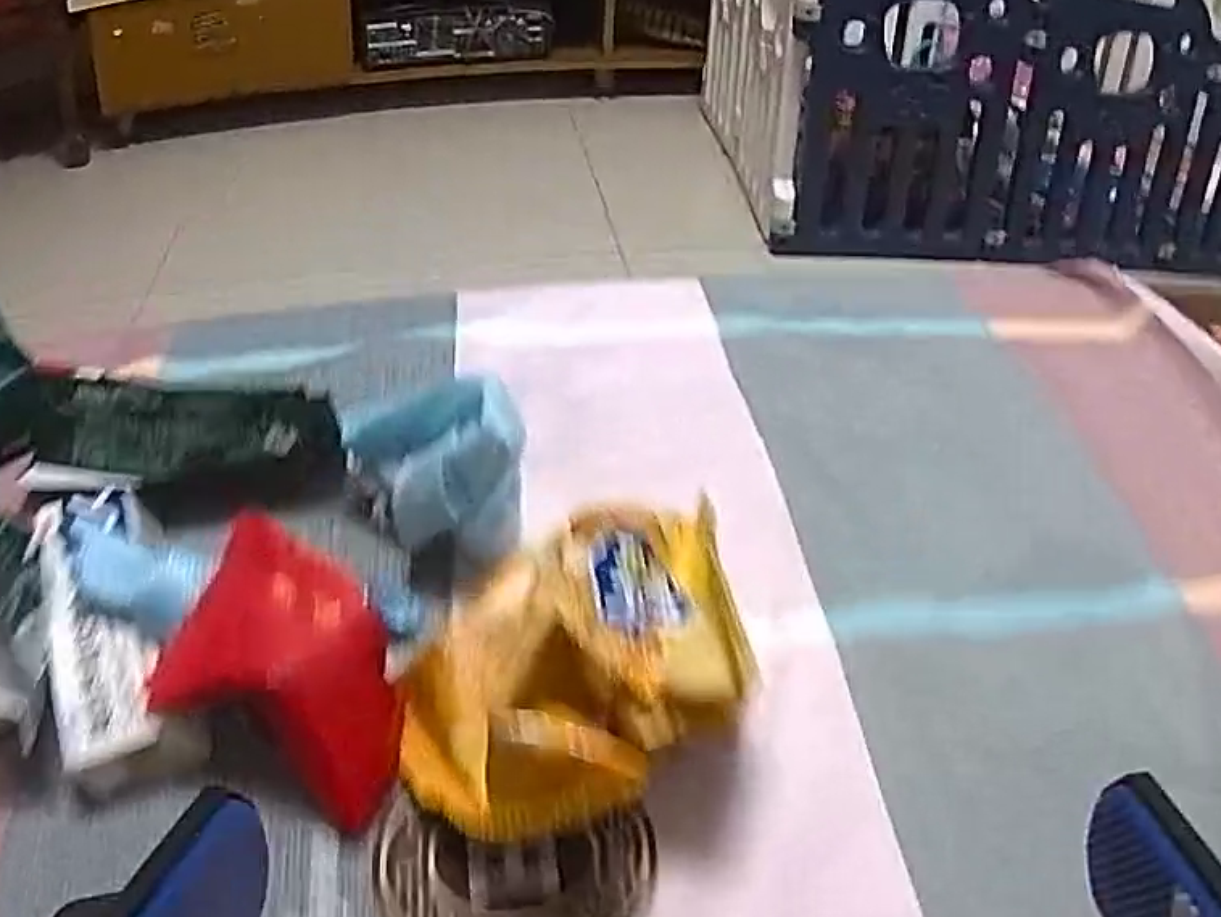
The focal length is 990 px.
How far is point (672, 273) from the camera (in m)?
1.56
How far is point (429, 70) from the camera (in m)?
2.04
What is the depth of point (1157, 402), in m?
0.48
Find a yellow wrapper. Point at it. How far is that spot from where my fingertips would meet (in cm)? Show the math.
Where the fingertips would meet: pixel (693, 782), depth ≈ 12.9 cm
Yellow wrapper: pixel (603, 643), depth ≈ 25.8 cm
Ahead = object depth - fingertip depth = 25.8 - 12.9 = 12.9 cm
Right of the fingertips ≈ -2.3 cm
Down from the fingertips ≈ -0.1 cm
Distance = √(ahead² + right² + down²) = √(12.9² + (-2.3)² + (-0.1)²) = 13.1 cm
